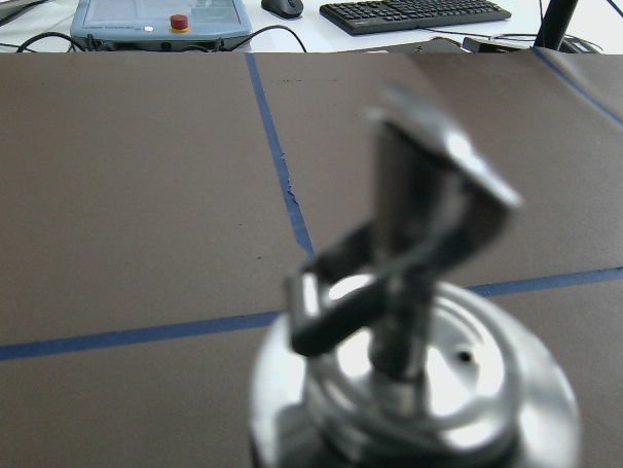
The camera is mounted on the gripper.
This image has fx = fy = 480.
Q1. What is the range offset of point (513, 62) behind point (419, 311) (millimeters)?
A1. Point (513, 62) is 468 mm farther back.

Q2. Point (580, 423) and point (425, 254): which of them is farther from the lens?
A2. Point (580, 423) is the farther one.

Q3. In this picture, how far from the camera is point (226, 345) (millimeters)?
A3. The camera is 272 mm from point (226, 345).

